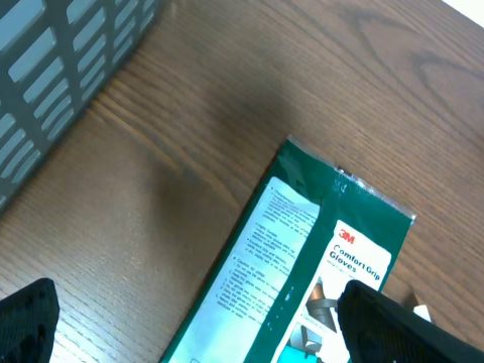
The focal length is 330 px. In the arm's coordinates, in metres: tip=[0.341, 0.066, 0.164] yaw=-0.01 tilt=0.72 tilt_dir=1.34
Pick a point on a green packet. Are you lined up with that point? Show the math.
Green packet: pixel (319, 233)
Where the gripper would land, going straight down: (152, 276)
Offset right in the image ≈ 0.140 m
Offset up in the image ≈ 0.036 m
Image right, in the arm's axes = (cos(yaw), sin(yaw)) = (cos(-0.01), sin(-0.01)) = (1.000, -0.010)
Image up, in the arm's axes = (-sin(yaw), cos(yaw)) = (0.010, 1.000)
Move = offset right × image right + offset up × image up = 0.140 × (1.000, -0.010) + 0.036 × (0.010, 1.000) = (0.140, 0.035) m
New position = tip + move = (0.341, 0.066) + (0.140, 0.035) = (0.481, 0.101) m
Length of the move = √(0.140² + 0.035²) = 0.144 m
Lined up (within 0.02 m)? 0.144 ≥ 0.02, so no
